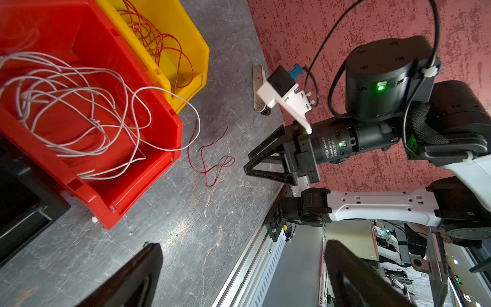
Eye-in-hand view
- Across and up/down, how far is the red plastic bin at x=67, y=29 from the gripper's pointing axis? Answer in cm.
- 17.6 cm to the left and 11.3 cm up
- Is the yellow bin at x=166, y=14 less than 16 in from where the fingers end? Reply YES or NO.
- YES
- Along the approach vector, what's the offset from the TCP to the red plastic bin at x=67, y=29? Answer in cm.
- approx. 14.3 cm
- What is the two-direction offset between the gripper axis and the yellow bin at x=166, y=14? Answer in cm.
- 11.8 cm to the left and 14.5 cm up
